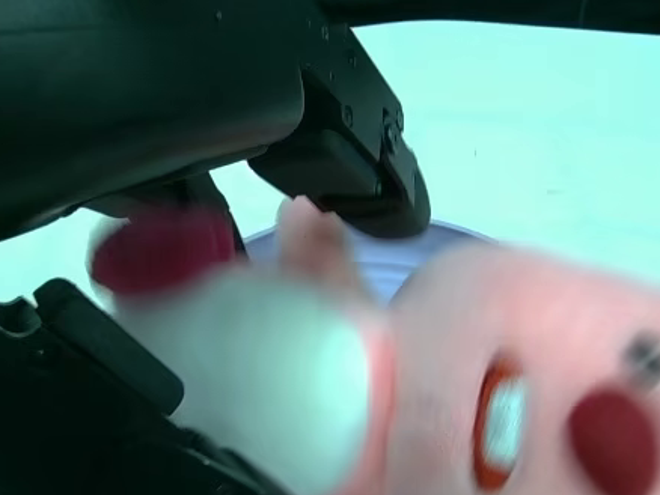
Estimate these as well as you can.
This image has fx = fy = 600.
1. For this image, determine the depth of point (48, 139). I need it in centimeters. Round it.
roughly 6 centimeters
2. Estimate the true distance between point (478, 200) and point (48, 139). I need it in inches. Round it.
roughly 11 inches
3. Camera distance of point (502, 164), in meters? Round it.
roughly 0.34 meters
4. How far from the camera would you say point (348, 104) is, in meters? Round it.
roughly 0.12 meters
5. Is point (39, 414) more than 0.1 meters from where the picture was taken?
no
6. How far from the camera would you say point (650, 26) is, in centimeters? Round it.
roughly 69 centimeters
